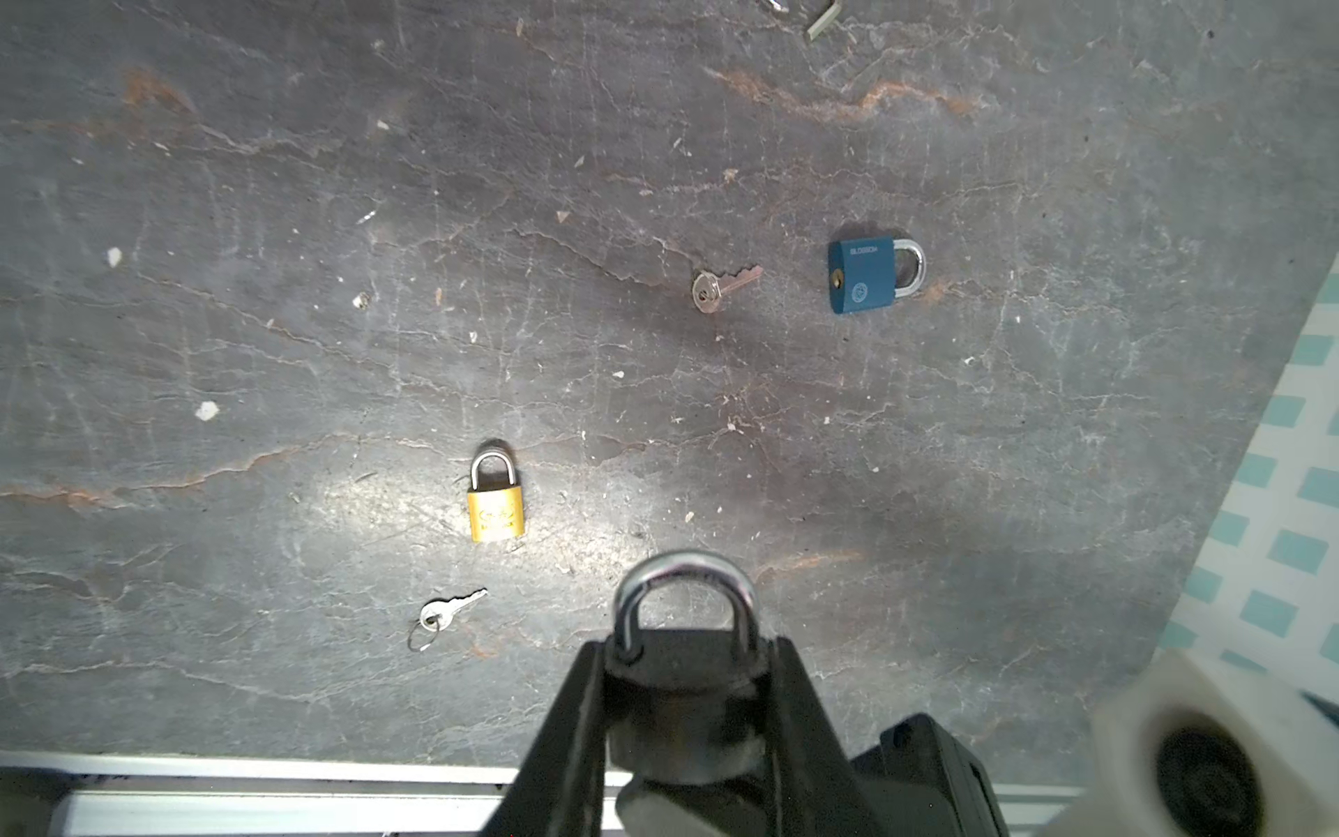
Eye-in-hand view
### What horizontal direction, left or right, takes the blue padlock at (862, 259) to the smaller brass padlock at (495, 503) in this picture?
left

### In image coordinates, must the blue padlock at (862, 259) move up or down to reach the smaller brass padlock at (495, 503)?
down

